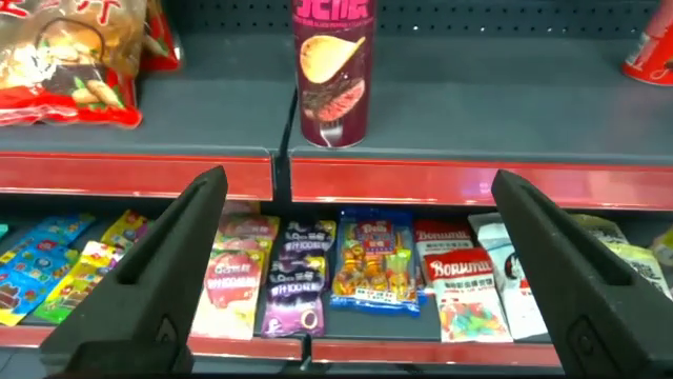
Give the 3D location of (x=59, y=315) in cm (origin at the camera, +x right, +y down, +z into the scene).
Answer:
(-52.7, 22.7, 64.8)

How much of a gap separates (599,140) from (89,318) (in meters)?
0.401

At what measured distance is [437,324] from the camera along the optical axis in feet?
2.023

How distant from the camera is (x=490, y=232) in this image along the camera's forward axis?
69.4 centimetres

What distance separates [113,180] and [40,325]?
54.5cm

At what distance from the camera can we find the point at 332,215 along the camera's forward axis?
2.501 ft

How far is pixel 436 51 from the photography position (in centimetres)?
47.7

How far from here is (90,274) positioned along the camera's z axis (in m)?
0.685

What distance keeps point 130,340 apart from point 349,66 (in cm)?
24.1

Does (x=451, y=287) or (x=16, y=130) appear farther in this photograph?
(x=451, y=287)

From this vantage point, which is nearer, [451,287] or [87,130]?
[87,130]

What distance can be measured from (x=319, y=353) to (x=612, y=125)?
1.764 feet

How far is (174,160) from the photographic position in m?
0.315

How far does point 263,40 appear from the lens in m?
0.499

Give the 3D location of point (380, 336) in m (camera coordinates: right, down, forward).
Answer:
(0.076, 0.247, 0.603)

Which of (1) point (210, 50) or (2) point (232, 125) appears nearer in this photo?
(2) point (232, 125)

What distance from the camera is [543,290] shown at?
0.097 m
